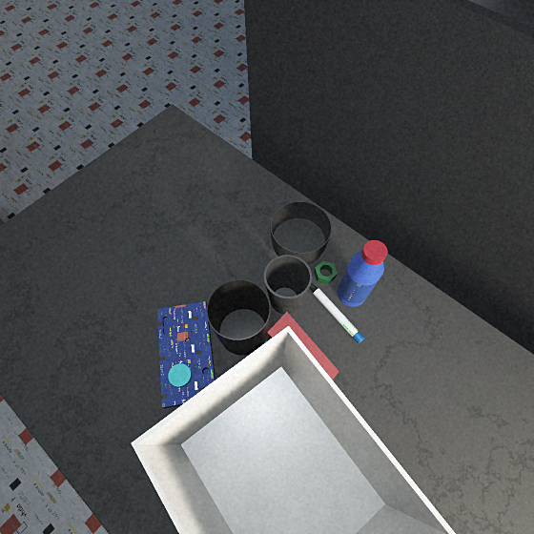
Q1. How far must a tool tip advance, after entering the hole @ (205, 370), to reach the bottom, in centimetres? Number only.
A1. 1

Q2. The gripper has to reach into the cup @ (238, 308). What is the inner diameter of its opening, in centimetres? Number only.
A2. 8

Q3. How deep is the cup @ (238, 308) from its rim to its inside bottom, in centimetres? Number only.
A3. 10

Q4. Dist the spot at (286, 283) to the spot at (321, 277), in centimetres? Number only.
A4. 6

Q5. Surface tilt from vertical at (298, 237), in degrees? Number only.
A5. 90

